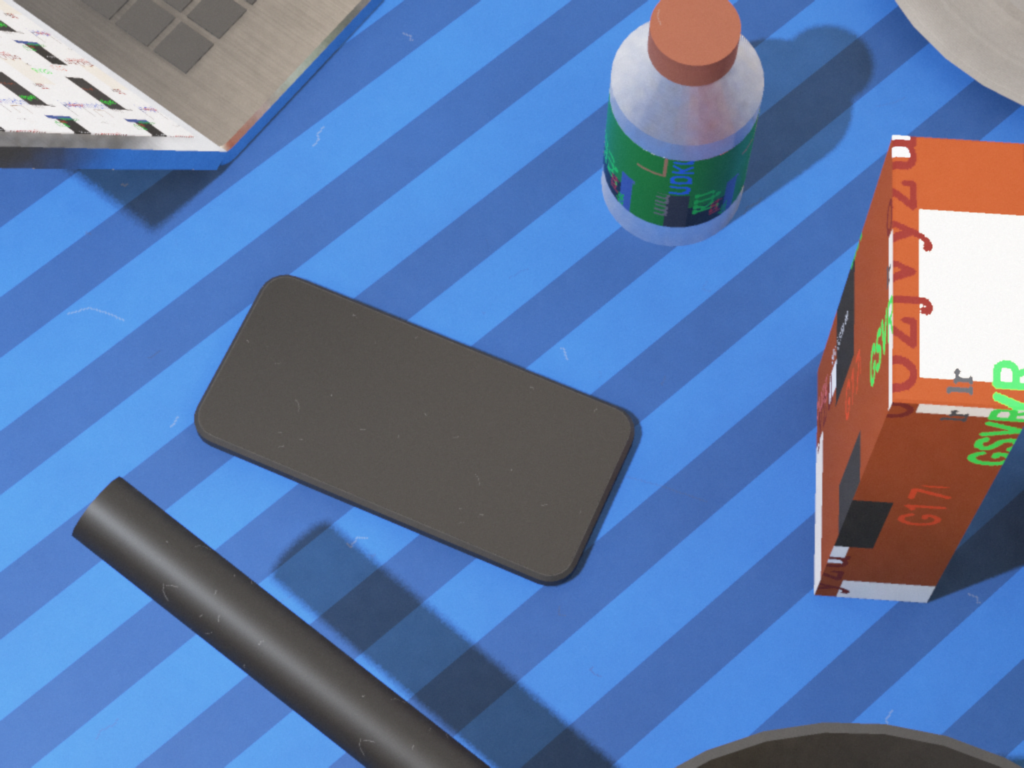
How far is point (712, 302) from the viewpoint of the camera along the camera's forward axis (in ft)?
2.74

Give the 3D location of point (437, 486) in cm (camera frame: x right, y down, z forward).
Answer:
(-2.6, 3.5, 79.8)

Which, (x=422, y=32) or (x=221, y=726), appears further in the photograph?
(x=422, y=32)

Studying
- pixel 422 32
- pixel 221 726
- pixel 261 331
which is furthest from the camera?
pixel 422 32

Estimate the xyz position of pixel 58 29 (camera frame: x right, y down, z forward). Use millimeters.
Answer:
(-170, -133, 866)

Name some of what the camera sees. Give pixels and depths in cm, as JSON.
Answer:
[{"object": "box", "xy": [921, 368], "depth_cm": 64.0}, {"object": "phone", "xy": [416, 429], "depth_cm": 80.6}]

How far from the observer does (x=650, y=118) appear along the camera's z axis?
77.5 cm

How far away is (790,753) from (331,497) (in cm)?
20.9

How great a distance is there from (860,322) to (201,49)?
288 mm

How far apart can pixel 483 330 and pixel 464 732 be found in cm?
14.8

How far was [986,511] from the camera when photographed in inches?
31.67

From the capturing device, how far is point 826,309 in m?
0.83

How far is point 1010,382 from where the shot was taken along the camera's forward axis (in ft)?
2.10

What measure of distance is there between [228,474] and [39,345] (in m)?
0.09

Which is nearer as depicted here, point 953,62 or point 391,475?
point 391,475

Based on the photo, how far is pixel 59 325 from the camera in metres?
0.83

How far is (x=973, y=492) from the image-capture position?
69.4 cm

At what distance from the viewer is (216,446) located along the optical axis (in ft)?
2.65
